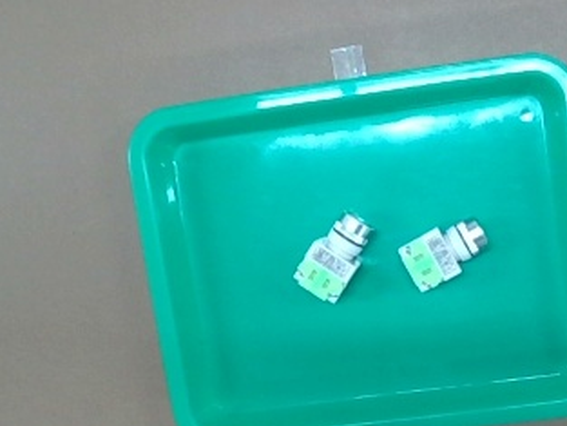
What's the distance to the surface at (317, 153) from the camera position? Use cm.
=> Maybe 54.6 cm.
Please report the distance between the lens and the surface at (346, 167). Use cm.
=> Looks like 54.2 cm.
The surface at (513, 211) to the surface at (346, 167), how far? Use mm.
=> 131 mm
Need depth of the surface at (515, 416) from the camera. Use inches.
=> Estimated at 19.8 in.
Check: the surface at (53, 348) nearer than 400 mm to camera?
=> no
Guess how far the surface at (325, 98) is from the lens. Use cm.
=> Around 51.8 cm.
